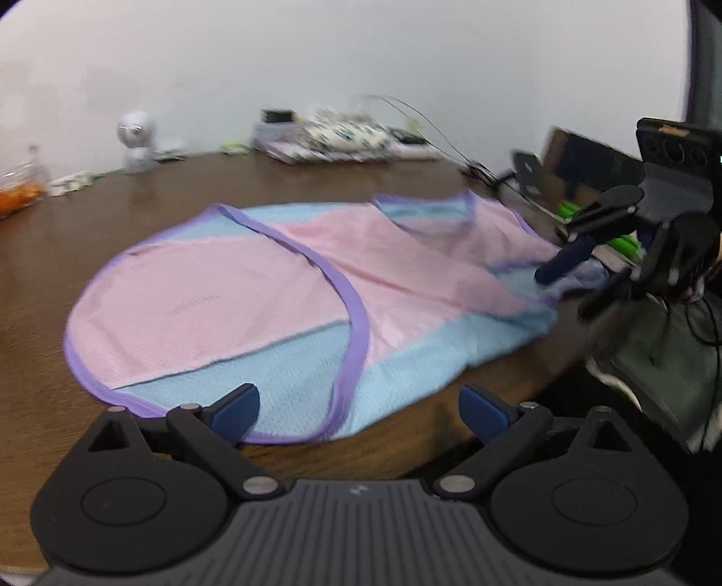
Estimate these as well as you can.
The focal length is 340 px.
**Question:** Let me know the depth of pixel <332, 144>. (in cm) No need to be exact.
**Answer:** Approx. 54 centimetres

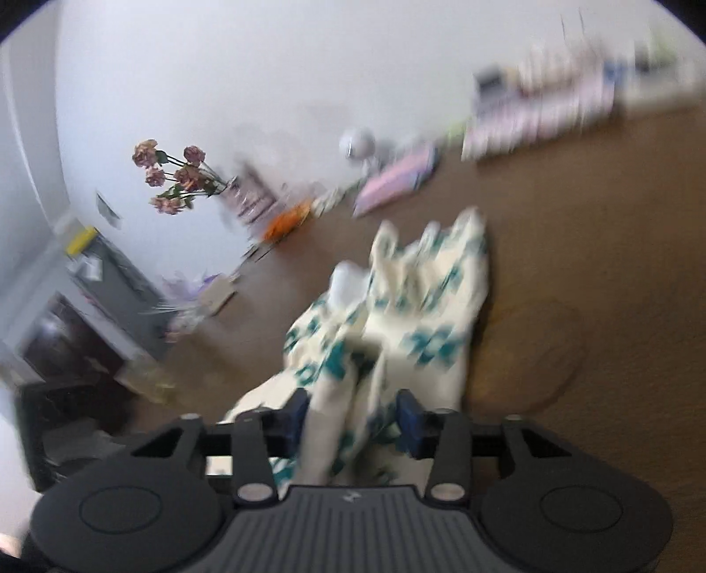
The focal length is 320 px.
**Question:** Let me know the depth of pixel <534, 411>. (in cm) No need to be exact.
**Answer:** Approx. 13 centimetres

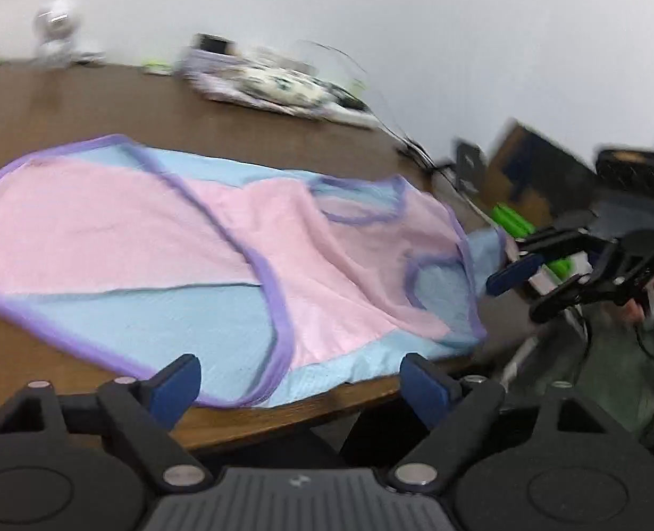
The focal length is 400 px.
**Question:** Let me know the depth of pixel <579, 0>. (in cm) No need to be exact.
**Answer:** Approx. 90 centimetres

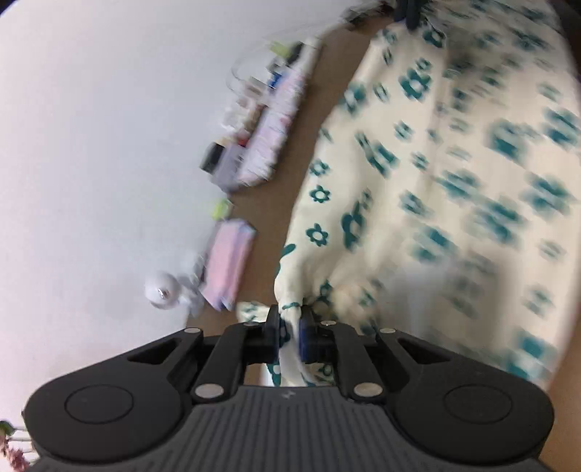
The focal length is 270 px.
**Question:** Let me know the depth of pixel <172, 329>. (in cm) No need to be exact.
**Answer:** Approx. 61 centimetres

